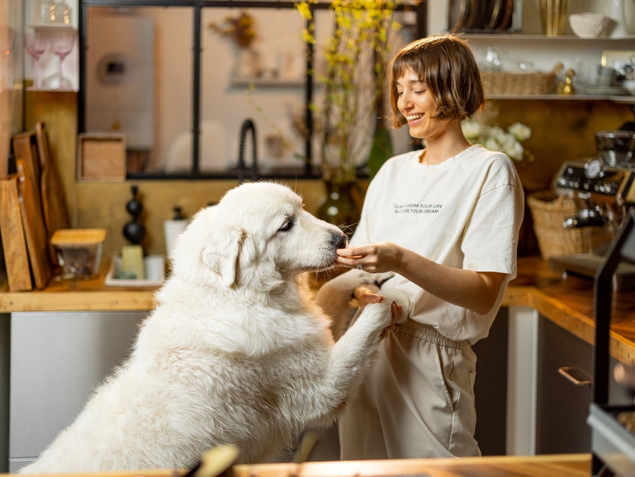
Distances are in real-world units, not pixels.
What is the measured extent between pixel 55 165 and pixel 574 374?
8.74 ft

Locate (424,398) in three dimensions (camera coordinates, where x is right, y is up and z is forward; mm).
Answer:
(270, -403, 1783)

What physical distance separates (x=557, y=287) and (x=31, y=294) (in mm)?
2062

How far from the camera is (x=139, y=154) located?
380 cm

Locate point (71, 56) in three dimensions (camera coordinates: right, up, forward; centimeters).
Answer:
(-110, 81, 315)

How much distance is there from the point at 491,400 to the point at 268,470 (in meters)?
2.00

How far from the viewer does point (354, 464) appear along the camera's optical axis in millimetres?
1123

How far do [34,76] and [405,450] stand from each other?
2.36 metres

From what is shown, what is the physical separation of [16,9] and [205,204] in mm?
1203

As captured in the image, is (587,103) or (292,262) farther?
(587,103)

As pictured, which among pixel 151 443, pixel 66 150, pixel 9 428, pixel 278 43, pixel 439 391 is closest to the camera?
pixel 151 443

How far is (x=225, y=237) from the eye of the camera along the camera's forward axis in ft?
5.09

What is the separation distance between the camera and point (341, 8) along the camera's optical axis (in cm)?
329

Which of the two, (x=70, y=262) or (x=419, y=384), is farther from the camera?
(x=70, y=262)

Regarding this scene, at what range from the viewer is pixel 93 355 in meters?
2.80

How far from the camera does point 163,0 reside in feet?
11.3

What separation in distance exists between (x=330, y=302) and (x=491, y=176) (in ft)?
1.81

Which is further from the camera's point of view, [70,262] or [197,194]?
[197,194]

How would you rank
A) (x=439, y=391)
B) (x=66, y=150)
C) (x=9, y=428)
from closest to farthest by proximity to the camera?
(x=439, y=391) < (x=9, y=428) < (x=66, y=150)

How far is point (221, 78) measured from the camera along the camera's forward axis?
6.13m

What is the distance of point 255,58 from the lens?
5841mm

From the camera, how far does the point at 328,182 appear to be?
136 inches

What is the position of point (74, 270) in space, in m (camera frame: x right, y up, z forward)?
(-1.04, -0.14, 3.02)
